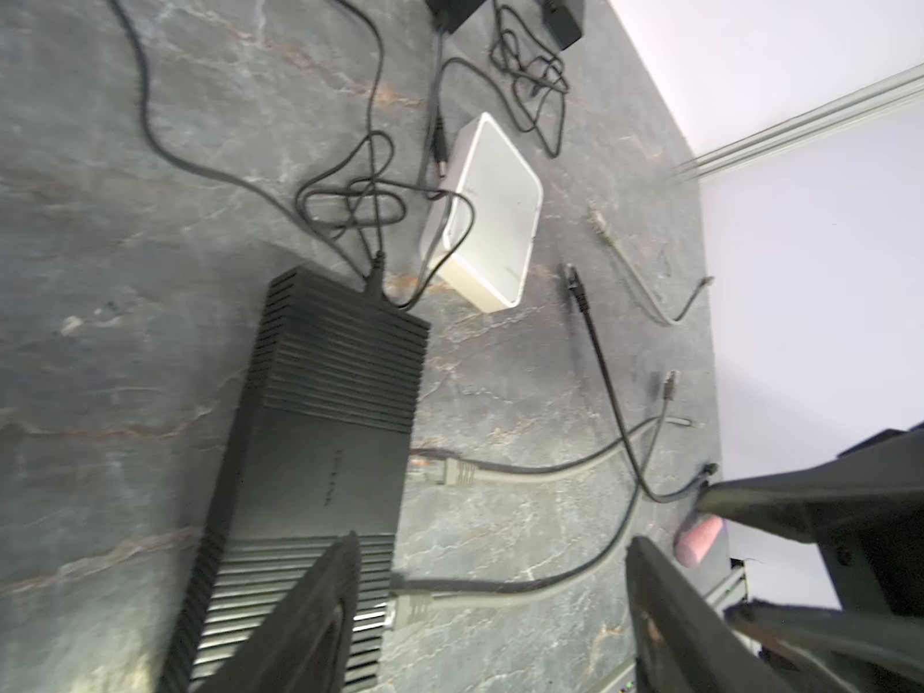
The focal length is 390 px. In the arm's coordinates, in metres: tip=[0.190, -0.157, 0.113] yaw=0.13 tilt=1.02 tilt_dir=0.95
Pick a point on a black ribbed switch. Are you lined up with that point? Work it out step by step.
Black ribbed switch: pixel (317, 432)
Where the gripper would land if it went straight down: (323, 520)
Error right in the picture: about -0.004 m
Error up in the picture: about 0.029 m
Picture right, in the arm's axes = (cos(yaw), sin(yaw)) = (cos(0.13), sin(0.13)) = (0.992, 0.130)
Picture up, in the arm's axes = (-sin(yaw), cos(yaw)) = (-0.130, 0.992)
Move = error right * picture right + error up * picture up = -0.004 * (0.992, 0.130) + 0.029 * (-0.130, 0.992) = (-0.008, 0.028) m
New position = tip + move = (0.190, -0.157) + (-0.008, 0.028) = (0.182, -0.129) m
Length of the move = sqrt((-0.008)^2 + 0.028^2) = 0.029 m
Lined up (within 0.02 m)? 0.029 >= 0.02, so no
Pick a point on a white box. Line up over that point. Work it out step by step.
White box: pixel (492, 210)
Where the gripper would land if it went straight down: (323, 520)
Error right in the picture: about 0.095 m
Error up in the picture: about 0.154 m
Picture right, in the arm's axes = (cos(yaw), sin(yaw)) = (cos(0.13), sin(0.13)) = (0.992, 0.130)
Picture up, in the arm's axes = (-sin(yaw), cos(yaw)) = (-0.130, 0.992)
Move = error right * picture right + error up * picture up = 0.095 * (0.992, 0.130) + 0.154 * (-0.130, 0.992) = (0.074, 0.165) m
New position = tip + move = (0.190, -0.157) + (0.074, 0.165) = (0.264, 0.008) m
Length of the move = sqrt(0.074^2 + 0.165^2) = 0.181 m
Lined up to begin with (within 0.02 m)? 0.181 >= 0.02, so no
